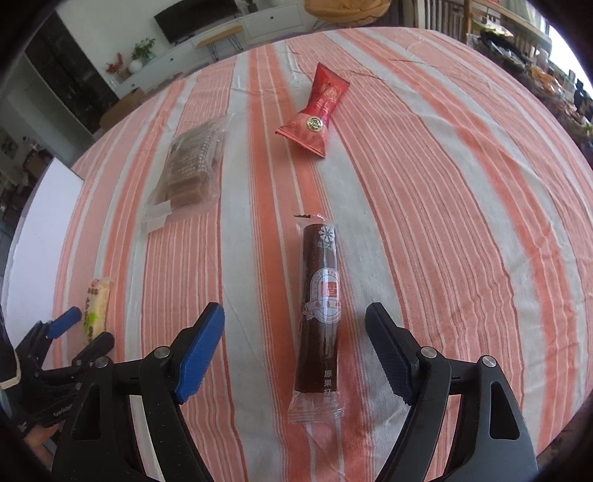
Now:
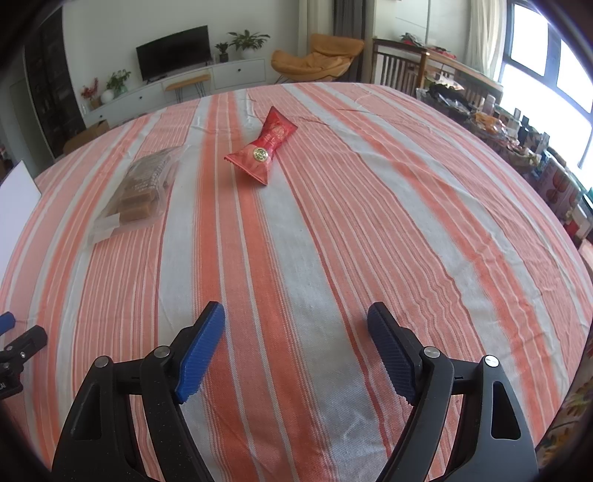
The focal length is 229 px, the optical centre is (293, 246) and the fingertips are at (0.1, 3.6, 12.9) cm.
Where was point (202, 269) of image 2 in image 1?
[264, 255]
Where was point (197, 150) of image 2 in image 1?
[243, 116]
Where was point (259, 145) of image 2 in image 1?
[312, 113]
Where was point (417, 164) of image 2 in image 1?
[481, 130]
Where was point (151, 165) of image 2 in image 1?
[196, 143]
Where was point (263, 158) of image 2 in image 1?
[318, 128]
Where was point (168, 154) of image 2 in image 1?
[213, 128]
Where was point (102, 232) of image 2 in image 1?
[155, 219]
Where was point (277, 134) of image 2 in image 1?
[330, 97]
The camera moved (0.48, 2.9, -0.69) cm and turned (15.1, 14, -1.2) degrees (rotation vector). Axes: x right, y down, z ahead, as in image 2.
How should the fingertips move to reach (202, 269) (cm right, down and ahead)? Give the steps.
Match in image 1: (264, 255)
Lens distortion: small
Without the rotation = (264, 255) rotated by (-15.1, -14, 1.2) degrees = (200, 319)
Disparity in y = 319 - 269 = 50 px
Pixels from centre = 319 - 246 = 73 px
Depth = (focal length × move down - pixels from centre × move ahead) / disparity = (229 × 2.9 - 73 × (-0.69)) / 50 = (664.1 - (-50.37)) / 50 = 714.47 / 50 = 14.3 cm
Right of the camera ≈ -6.0 cm
Down from the camera ≈ 1.6 cm
Offset = (right, down, depth) - fingertips = (-6.0, 1.6, 14.3) - (0.1, 3.6, 12.9) = (-6.1, -2.0, 1.4) cm
Between the fingers? no
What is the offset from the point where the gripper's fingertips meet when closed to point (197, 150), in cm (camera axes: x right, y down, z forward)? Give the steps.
Match in image 1: (243, 116)
Lens distortion: too large to triangulate
Depth ≈ 24.1 cm
Right of the camera ≈ -11.5 cm
Down from the camera ≈ -11.5 cm
Offset = (right, down, depth) - fingertips = (-11.5, -11.5, 24.1) - (0.1, 3.6, 12.9) = (-11.6, -15.1, 11.2) cm
Between the fingers? no
